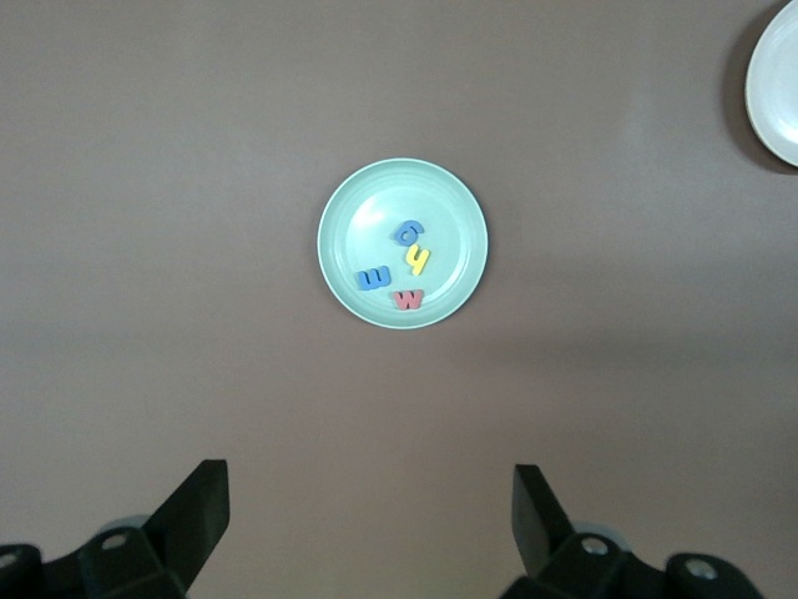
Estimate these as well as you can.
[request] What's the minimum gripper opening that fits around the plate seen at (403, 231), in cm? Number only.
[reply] 19.8
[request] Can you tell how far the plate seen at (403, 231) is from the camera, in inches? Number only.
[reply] 22.7
